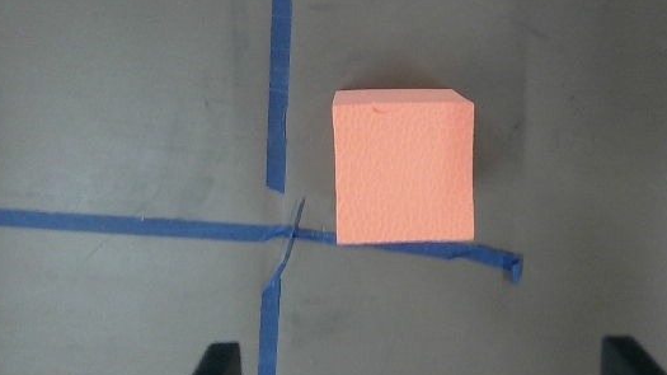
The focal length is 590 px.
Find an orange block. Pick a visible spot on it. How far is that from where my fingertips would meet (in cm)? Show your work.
Where the fingertips would meet: pixel (417, 353), depth ≈ 16.0 cm
Orange block: pixel (403, 141), depth ≈ 24.4 cm
Ahead = object depth - fingertip depth = 24.4 - 16.0 = 8.4 cm
Right of the fingertips ≈ 0.0 cm
Down from the fingertips ≈ -5.7 cm
Straight-line distance = sqrt(ahead^2 + right^2 + down^2) = sqrt(8.4^2 + 0.0^2 + (-5.7)^2) = 10.2 cm
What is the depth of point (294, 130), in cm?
30.4
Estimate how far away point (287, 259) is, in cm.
31.7
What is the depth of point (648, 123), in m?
0.31
